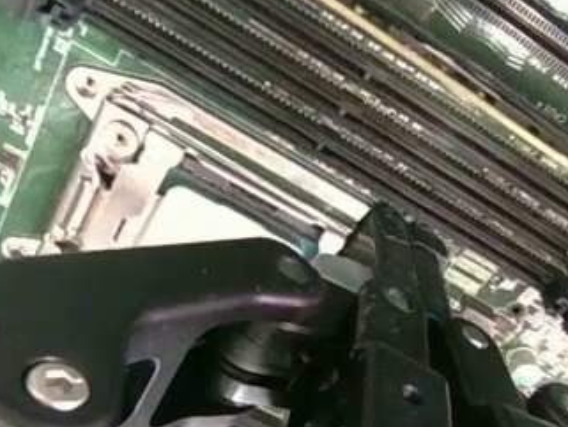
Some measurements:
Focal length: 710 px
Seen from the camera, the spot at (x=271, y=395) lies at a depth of 10.8 centimetres.
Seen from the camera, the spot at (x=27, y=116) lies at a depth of 18.0 centimetres.
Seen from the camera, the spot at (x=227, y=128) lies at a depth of 17.2 centimetres.
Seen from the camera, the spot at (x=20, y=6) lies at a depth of 14.7 centimetres.
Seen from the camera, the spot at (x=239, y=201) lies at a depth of 18.0 centimetres.
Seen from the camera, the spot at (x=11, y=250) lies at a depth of 20.1 centimetres.
